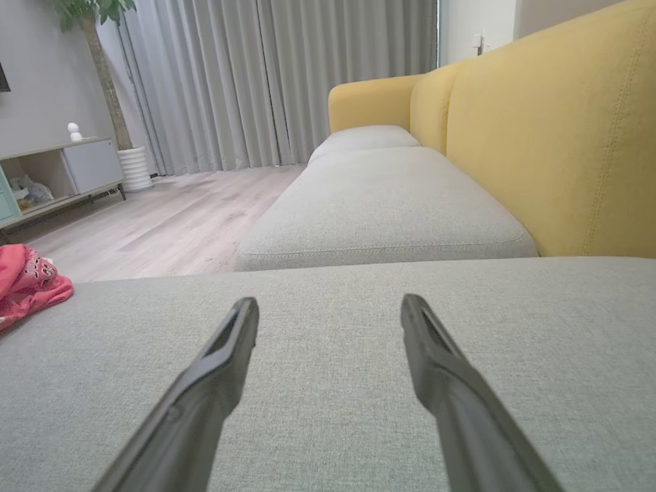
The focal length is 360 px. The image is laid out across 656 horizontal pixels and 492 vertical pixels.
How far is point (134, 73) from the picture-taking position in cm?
357.8

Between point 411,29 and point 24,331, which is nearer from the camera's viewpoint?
point 24,331

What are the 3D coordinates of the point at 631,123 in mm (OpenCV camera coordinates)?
(404, -164, 478)

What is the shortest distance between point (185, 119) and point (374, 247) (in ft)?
11.955

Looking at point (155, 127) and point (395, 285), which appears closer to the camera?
point (395, 285)

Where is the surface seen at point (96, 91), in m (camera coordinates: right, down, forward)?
(-1.997, -1.331, 3.125)

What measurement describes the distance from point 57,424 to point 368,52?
12.006ft

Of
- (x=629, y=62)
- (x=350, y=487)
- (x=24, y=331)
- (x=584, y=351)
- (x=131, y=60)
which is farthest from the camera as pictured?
(x=131, y=60)

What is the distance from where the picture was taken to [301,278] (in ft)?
1.431

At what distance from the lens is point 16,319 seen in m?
0.382

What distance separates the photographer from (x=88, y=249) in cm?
183.4

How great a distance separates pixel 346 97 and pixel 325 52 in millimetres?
909

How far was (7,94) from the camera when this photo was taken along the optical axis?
235.0cm

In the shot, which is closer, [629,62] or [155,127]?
[629,62]

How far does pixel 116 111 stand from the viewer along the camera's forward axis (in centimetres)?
305.8

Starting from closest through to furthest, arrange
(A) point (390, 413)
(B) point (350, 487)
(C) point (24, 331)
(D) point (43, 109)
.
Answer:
1. (B) point (350, 487)
2. (A) point (390, 413)
3. (C) point (24, 331)
4. (D) point (43, 109)

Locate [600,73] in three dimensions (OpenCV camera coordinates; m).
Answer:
(0.381, -0.241, 0.508)

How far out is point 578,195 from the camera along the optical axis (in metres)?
0.554

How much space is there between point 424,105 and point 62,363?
2.070 meters

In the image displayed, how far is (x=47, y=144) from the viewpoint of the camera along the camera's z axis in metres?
2.611

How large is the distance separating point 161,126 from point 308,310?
3986mm

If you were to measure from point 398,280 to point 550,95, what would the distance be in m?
0.484

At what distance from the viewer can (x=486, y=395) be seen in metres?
0.068
